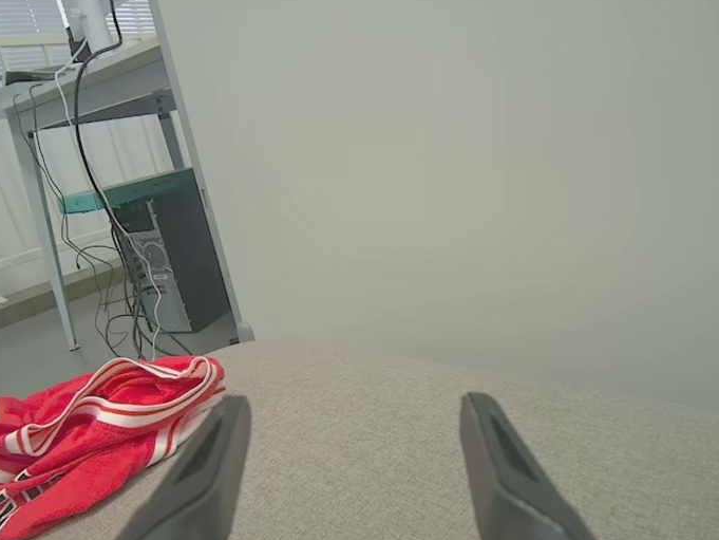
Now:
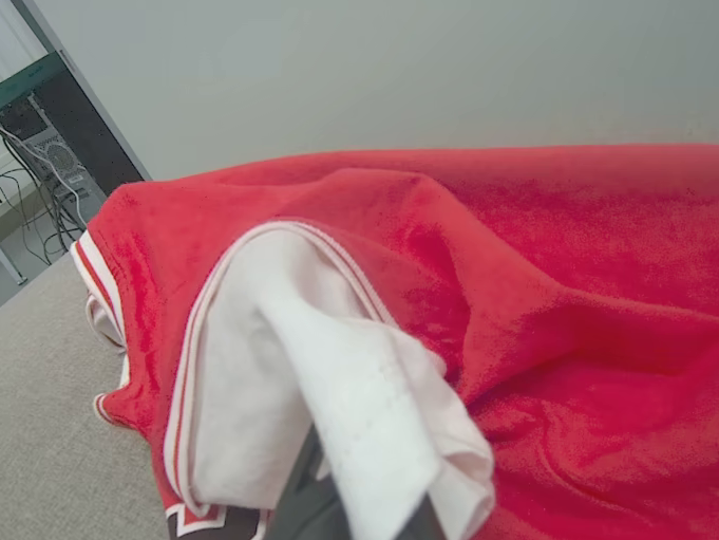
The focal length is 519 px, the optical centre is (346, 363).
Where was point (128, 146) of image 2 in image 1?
[225, 267]
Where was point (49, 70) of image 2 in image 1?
[172, 185]
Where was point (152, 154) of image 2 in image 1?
[246, 286]
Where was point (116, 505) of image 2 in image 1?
out of view
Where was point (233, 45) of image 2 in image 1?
[353, 229]
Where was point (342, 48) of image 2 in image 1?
[449, 260]
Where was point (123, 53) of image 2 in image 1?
[254, 204]
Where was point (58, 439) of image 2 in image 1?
out of view
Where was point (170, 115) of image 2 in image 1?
[276, 262]
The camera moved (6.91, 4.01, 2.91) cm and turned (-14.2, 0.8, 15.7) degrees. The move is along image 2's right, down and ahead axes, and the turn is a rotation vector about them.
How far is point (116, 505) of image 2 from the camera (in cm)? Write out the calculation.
In image 1: out of view, so can't triangulate
Estimated depth ≈ 20.2 cm
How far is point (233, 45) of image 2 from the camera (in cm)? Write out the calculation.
In image 1: (353, 229)
Lens distortion: small
Corrected for the turn = (353, 229) rotated by (14.2, -0.8, -15.7) degrees = (287, 85)
Disparity in x = 287 - 233 = 54 px
Pixels from centre = 287 - 346 = -59 px
Depth = (focal length · move right - pixels from centre · move ahead) / disparity = (519 · 6.91 - (-59) · 2.91) / 54 = (3586.29 - (-171.69)) / 54 = 3757.98 / 54 = 69.6 cm
